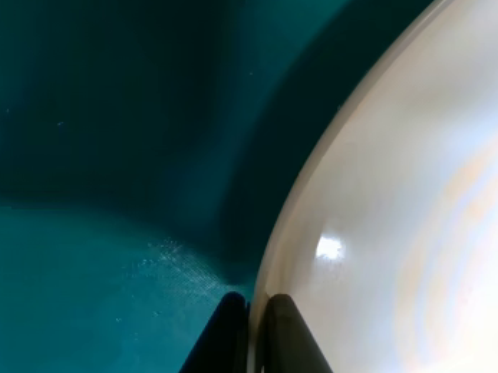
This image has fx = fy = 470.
Operator: I'm trying to aim at the white plate near column 488, row 257 — tell me the sideways and up/down shift. Tell me briefly.
Robot: Roughly 53 millimetres right and 5 millimetres up.
Operator: Checking: how far is the white plate near column 488, row 257 from my camera right now? Tell me briefly.
Robot: It's roughly 103 millimetres from the lens.
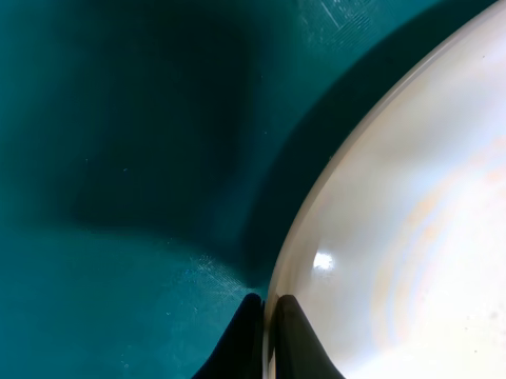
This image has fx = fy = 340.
Operator: I'm trying to aim at the white plate near column 440, row 267 — tell me the sideways and up/down shift. Tell me briefly.
Robot: Roughly 53 millimetres right and 5 millimetres up.
Operator: Checking: how far is the white plate near column 440, row 267 from my camera right now? Tell me briefly.
Robot: It's roughly 104 millimetres from the lens.
